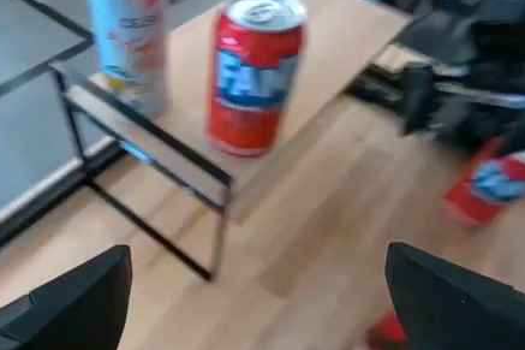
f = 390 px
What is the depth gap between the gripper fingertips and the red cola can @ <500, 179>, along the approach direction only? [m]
~0.316 meters
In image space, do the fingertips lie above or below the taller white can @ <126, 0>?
below
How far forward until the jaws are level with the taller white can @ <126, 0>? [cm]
~19.6 centimeters
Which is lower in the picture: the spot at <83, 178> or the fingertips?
the fingertips
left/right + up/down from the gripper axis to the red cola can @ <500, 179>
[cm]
29.7 centimeters right and 7.4 centimeters down
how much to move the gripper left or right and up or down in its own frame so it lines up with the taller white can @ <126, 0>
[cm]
7.7 centimeters left and 9.1 centimeters up
